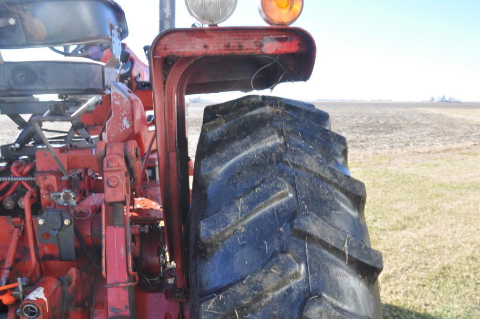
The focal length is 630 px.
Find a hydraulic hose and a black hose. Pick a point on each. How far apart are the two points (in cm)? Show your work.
Hydraulic hose: at (31, 228), depth ~ 161.9 cm
Black hose: at (85, 248), depth ~ 165.9 cm
Difference across the image ~ 14.2 cm
Depth difference = 165.9 - 161.9 = 4.0 cm
Straight-line distance = sqrt(difference across the image**2 + depth difference**2) = sqrt(14.2**2 + 4.0**2) = 14.8 cm
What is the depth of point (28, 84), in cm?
170.4
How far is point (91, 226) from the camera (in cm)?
165.4
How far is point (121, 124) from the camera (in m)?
1.545
